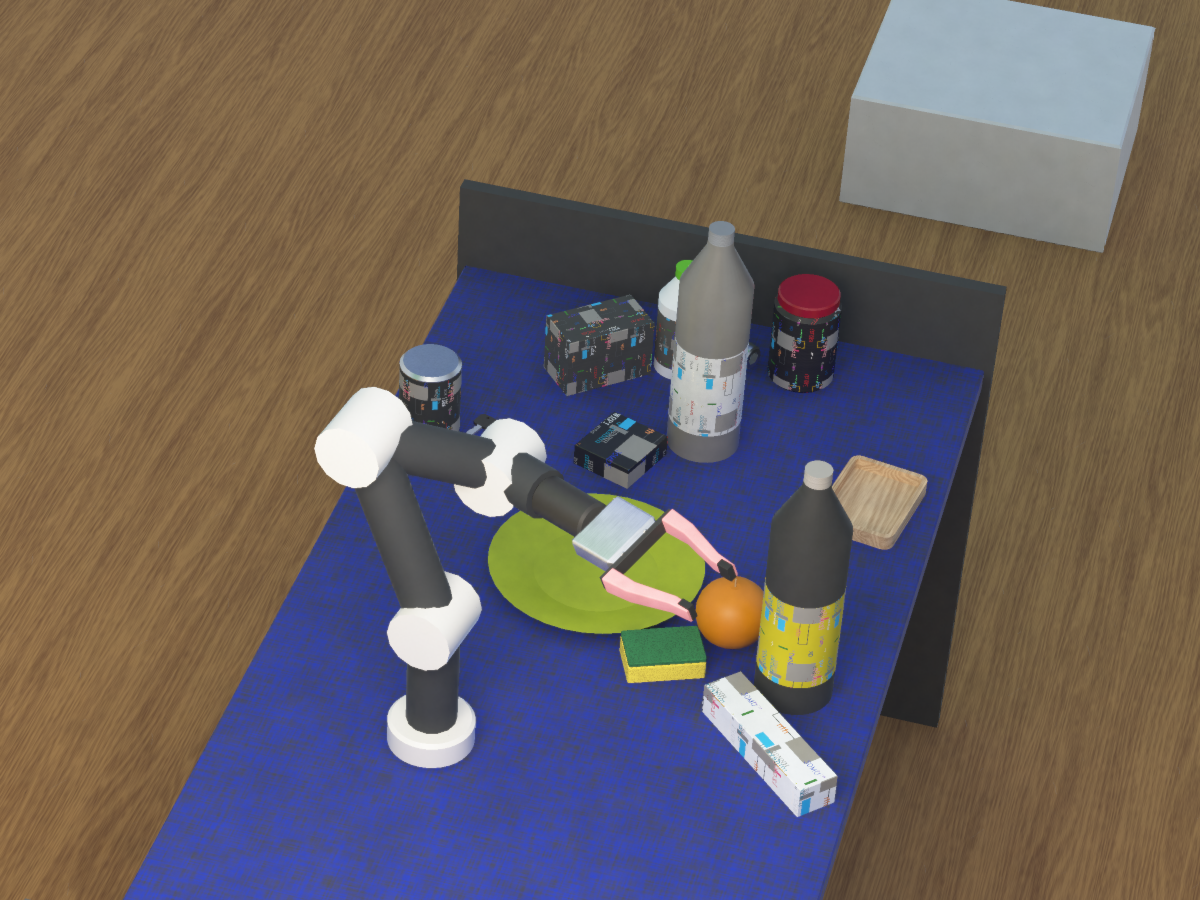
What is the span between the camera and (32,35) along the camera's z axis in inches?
233.78

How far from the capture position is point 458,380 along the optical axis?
159.97 inches

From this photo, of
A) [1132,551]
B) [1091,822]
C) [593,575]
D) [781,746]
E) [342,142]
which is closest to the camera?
[781,746]

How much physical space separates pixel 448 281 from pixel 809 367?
4.361ft

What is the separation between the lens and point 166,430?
5.089 meters

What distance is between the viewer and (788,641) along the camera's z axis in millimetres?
3709

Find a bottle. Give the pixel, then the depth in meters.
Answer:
(804, 596), 3.666 meters

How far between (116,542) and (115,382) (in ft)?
1.241

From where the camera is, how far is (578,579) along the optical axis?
3.927 meters

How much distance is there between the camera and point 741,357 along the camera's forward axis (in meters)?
4.041

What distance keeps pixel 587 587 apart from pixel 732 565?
0.516 meters

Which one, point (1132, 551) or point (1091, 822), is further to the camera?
point (1132, 551)

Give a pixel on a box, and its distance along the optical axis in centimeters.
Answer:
(620, 450), 407.9 centimeters

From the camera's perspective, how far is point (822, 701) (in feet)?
12.387

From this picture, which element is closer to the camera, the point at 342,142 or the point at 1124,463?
the point at 1124,463

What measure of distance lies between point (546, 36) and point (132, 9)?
0.729m

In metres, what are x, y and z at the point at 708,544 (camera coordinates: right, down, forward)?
(0.109, 0.095, 3.450)

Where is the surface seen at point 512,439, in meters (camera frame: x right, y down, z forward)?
(-0.092, -0.011, 3.587)

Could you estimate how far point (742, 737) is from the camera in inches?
145.72
